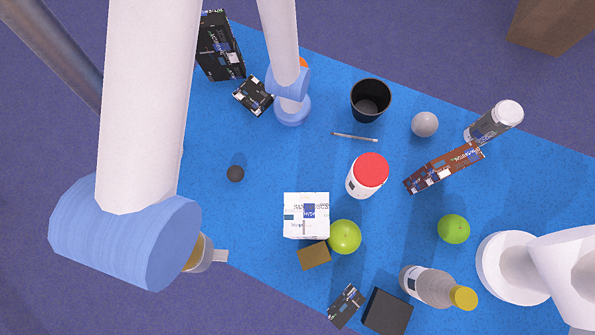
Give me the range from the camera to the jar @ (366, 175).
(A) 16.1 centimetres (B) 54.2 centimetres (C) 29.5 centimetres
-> (B)
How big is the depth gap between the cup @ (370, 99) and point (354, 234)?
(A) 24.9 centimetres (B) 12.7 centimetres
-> (B)
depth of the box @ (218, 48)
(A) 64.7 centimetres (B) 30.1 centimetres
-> (A)
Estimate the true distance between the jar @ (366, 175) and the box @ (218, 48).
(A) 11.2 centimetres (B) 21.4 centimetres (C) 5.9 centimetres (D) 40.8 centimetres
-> (D)
